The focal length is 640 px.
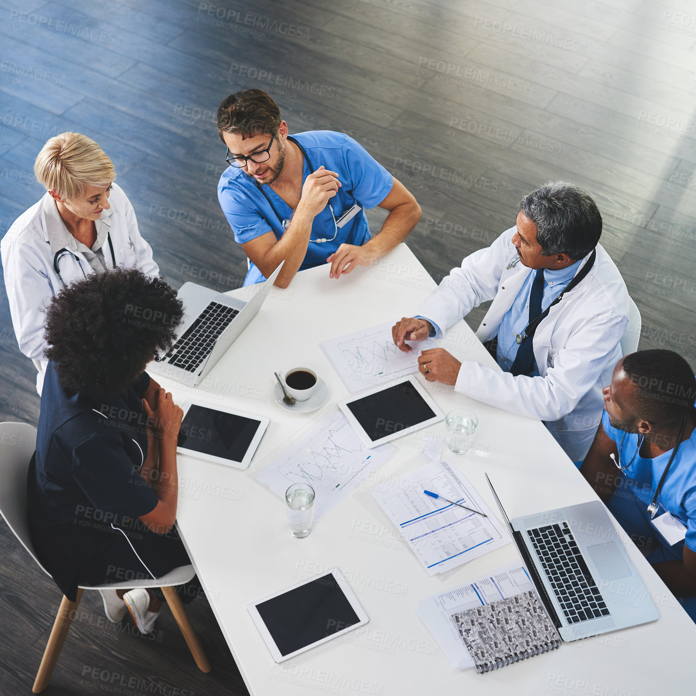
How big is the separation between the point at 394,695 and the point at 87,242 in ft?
6.16

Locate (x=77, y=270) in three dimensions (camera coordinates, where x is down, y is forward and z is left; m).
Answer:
(-0.28, 2.29, 0.97)

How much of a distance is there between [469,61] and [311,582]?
4640 millimetres

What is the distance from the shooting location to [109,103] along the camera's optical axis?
4574 mm

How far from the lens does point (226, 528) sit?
174 cm

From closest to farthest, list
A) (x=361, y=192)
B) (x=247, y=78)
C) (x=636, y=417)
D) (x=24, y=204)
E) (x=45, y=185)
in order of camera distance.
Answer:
(x=636, y=417) → (x=45, y=185) → (x=361, y=192) → (x=24, y=204) → (x=247, y=78)

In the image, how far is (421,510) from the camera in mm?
1786

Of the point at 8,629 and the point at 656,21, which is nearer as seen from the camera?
the point at 8,629

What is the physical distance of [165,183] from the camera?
4.09m

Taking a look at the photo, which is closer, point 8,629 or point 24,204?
point 8,629

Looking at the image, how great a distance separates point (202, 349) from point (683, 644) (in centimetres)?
162

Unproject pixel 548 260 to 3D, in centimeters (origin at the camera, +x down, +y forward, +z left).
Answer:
(-29, 213, -67)

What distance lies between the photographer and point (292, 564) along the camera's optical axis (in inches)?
65.7

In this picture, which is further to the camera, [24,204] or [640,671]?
[24,204]

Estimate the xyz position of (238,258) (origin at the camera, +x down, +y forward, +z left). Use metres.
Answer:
(-0.53, 3.75, 0.64)

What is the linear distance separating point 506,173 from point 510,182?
0.10m

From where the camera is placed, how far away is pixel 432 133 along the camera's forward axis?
454 cm

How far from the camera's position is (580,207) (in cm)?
203

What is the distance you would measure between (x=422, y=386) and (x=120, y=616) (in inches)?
55.8

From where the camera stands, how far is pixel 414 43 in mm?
5227

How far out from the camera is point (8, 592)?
246cm

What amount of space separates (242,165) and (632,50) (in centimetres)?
435

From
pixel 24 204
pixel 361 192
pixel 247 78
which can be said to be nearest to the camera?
pixel 361 192
